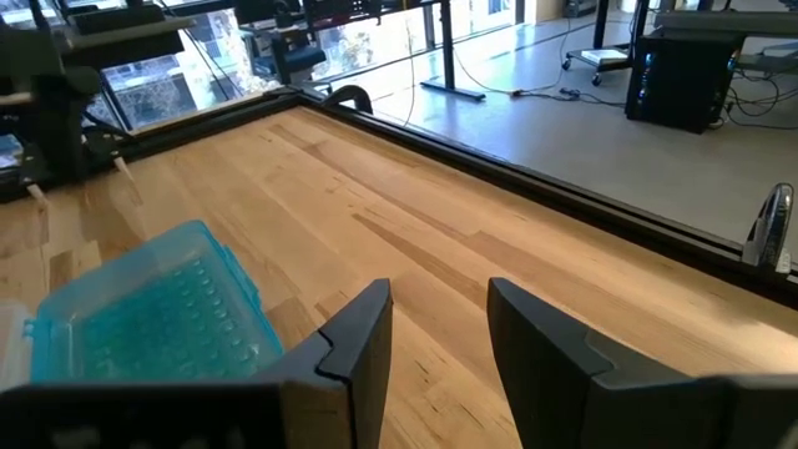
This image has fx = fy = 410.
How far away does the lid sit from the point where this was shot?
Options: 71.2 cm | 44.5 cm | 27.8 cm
27.8 cm
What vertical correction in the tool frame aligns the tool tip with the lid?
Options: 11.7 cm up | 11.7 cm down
11.7 cm down
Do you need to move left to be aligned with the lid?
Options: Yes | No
Yes
